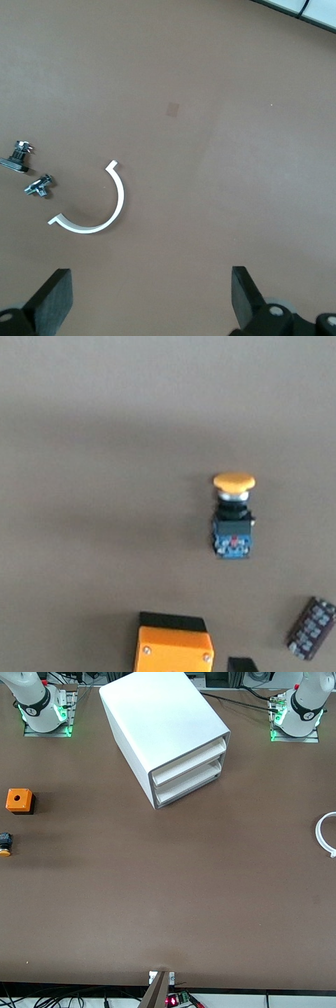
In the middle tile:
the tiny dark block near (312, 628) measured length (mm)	65
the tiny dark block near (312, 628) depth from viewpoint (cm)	50.2
